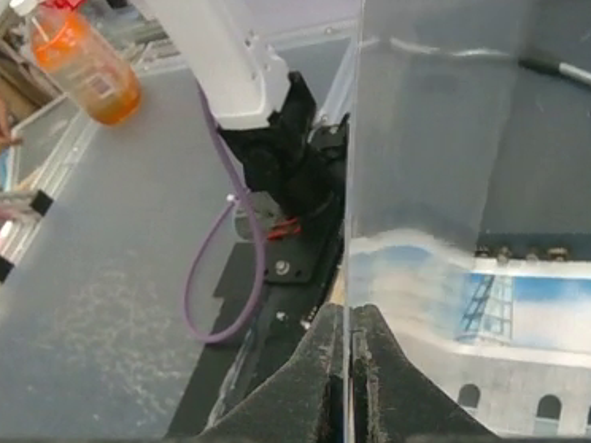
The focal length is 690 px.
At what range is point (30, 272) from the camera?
925 millimetres

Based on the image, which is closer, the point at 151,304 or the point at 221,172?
the point at 151,304

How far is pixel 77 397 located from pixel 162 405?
12.4 centimetres

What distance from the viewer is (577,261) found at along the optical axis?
0.512 metres

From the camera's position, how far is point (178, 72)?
3.422ft

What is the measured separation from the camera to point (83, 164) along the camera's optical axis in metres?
1.020

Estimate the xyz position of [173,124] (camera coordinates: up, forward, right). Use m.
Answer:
(0.130, 0.956, -0.162)

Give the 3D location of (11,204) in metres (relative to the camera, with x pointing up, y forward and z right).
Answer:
(0.024, 1.010, -0.397)

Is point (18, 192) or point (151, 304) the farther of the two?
point (18, 192)

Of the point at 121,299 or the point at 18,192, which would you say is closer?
the point at 121,299

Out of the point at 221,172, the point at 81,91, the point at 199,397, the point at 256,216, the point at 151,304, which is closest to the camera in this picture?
the point at 199,397

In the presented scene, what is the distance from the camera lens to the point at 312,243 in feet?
2.187

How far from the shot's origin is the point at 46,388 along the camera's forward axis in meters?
0.764

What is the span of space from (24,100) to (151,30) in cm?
212.7

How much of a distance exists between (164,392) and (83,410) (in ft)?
0.343

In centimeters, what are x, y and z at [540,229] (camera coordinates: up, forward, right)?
(-0.6, 50.4, 18.4)

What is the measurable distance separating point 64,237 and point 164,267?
220 mm

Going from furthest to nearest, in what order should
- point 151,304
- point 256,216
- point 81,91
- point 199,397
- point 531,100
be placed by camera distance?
point 81,91 > point 151,304 > point 256,216 > point 199,397 > point 531,100

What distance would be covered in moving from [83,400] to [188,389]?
139 millimetres

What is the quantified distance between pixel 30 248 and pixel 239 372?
460 millimetres

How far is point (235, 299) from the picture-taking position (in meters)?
0.688

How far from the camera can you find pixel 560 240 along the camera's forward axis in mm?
499

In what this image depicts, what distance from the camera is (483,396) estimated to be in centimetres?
49.0
